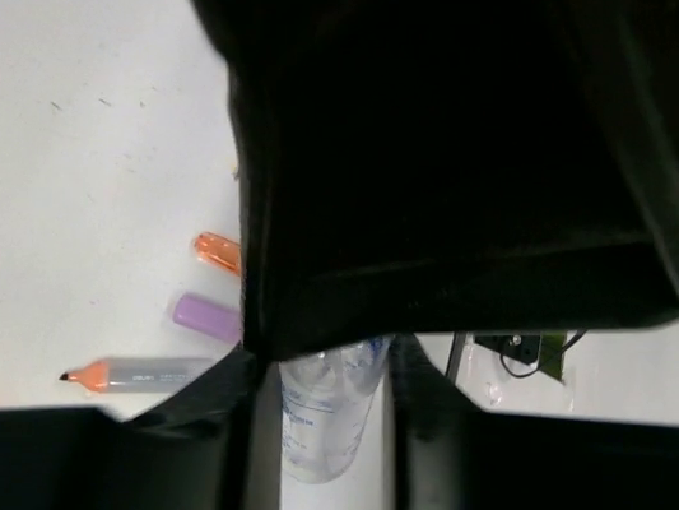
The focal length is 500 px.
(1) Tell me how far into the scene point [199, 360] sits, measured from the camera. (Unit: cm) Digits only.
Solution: 39.4
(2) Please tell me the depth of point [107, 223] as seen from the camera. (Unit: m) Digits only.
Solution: 0.402
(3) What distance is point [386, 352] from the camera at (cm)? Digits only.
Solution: 13.3
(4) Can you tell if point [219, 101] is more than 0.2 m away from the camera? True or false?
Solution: true
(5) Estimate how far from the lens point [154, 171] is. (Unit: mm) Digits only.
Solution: 428
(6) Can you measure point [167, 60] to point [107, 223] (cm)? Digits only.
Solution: 16.5
